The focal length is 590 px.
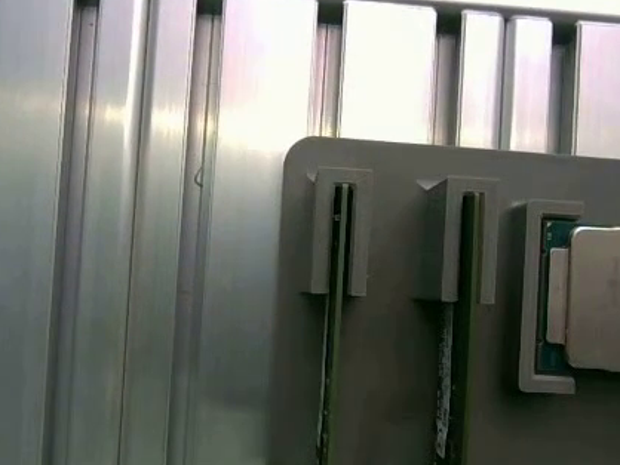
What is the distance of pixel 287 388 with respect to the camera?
180 mm

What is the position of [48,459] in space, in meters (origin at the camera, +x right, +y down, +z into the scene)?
(-0.083, 0.072, 0.178)

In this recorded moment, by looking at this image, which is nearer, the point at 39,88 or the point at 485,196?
the point at 485,196

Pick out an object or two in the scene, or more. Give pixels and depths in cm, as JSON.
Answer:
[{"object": "ribbed metal counter", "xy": [14, 298], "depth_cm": 18.1}, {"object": "ram", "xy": [330, 341], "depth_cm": 16.6}, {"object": "grey parts holder", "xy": [392, 402], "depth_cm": 17.9}]

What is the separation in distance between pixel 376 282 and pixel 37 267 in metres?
0.108

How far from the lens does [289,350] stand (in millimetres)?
181

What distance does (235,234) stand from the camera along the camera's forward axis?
18.7 centimetres

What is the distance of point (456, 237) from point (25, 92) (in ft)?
0.467

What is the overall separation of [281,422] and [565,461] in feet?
0.300

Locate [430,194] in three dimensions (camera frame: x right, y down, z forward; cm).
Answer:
(3.7, -1.1, 18.1)

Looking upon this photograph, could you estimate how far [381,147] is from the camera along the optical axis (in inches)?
7.47

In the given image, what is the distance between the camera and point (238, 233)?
187 mm

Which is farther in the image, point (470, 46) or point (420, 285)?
point (470, 46)

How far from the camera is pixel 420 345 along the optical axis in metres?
0.182

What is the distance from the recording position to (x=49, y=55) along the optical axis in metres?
0.190

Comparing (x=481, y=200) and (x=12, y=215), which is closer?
(x=481, y=200)

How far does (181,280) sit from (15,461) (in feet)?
0.255

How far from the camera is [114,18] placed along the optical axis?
0.194 m
